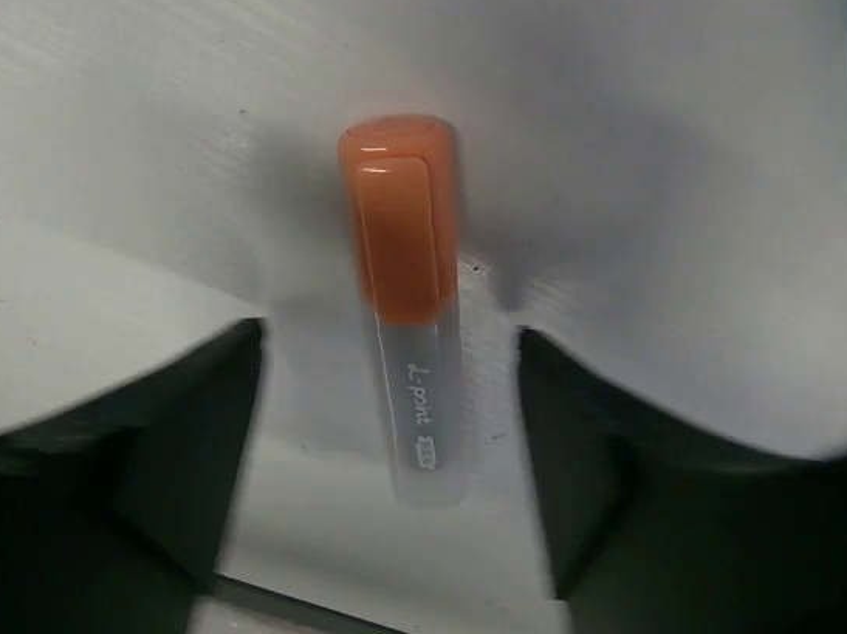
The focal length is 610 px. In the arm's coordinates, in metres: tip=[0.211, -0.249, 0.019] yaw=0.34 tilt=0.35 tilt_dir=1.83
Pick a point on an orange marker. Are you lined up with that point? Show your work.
Orange marker: at (398, 161)
Going straight down, the gripper lands at: (385, 336)
Gap right in the picture: about 0.004 m
Gap up in the picture: about 0.046 m
Picture right, in the arm's axes = (cos(yaw), sin(yaw)) = (cos(0.34), sin(0.34)) = (0.943, 0.333)
Picture up, in the arm's axes = (-sin(yaw), cos(yaw)) = (-0.333, 0.943)
Move = gap right * picture right + gap up * picture up = 0.004 * (0.943, 0.333) + 0.046 * (-0.333, 0.943) = (-0.012, 0.045) m
New position = tip + move = (0.211, -0.249) + (-0.012, 0.045) = (0.199, -0.204) m
Distance to move = sqrt((-0.012)^2 + 0.045^2) = 0.047 m
Lined up (within 0.02 m)? 0.047 >= 0.02, so no
